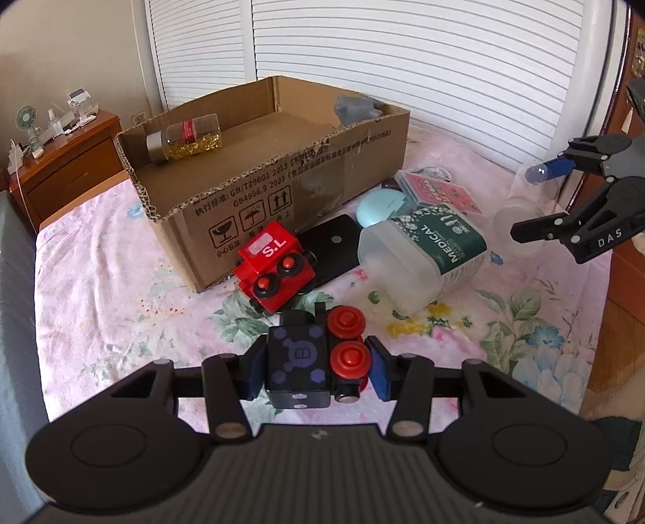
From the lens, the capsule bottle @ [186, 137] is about thirty centimetres away.
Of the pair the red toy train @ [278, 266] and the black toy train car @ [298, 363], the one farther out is the red toy train.
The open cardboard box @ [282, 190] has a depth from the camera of twenty-one centimetres.
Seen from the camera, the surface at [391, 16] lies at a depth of forty centimetres.
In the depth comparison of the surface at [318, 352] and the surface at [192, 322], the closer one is the surface at [318, 352].
